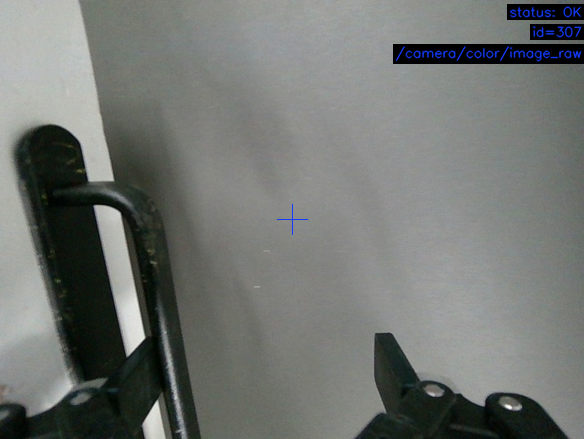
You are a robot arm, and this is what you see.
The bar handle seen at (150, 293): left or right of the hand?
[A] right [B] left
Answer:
B
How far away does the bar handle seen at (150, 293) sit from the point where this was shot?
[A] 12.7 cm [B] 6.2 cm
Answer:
A
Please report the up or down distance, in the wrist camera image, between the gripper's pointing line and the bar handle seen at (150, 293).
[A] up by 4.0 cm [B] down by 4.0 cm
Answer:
A
